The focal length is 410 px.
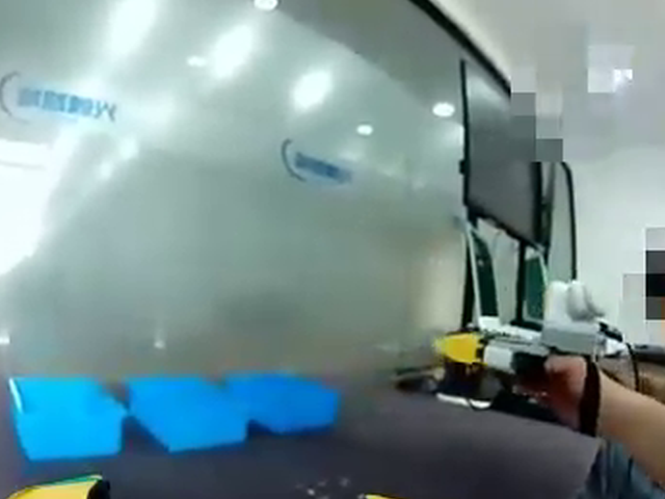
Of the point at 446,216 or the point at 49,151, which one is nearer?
the point at 49,151

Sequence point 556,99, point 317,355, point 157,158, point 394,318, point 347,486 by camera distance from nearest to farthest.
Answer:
point 347,486
point 157,158
point 317,355
point 394,318
point 556,99

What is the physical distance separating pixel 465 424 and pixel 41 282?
782mm

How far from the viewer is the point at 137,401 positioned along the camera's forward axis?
45.5 cm

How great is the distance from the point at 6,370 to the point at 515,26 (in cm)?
241.0

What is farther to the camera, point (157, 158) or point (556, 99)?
point (556, 99)

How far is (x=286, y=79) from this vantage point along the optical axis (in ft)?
3.25

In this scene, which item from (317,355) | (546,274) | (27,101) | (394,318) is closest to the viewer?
(27,101)

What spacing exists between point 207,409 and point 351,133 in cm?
91.6

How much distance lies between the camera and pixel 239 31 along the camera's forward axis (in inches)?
35.24

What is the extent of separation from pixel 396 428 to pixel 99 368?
539 millimetres

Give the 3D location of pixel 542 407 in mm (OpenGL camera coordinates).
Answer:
(447, -291, -712)

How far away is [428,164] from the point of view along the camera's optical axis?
144.8 centimetres

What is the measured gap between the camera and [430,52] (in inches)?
61.07

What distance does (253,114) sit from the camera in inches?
36.03

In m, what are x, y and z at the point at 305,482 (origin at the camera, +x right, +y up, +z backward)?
(-0.019, -0.237, -0.371)

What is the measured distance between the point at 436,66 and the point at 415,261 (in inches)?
33.57

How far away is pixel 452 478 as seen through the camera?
16.21 inches

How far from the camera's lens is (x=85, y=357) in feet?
2.04

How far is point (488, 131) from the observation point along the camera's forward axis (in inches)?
38.57

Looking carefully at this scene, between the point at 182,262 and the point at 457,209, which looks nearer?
the point at 182,262

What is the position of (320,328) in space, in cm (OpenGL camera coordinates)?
(-2.8, -20.2, -104.3)

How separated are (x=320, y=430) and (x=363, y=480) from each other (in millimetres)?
167
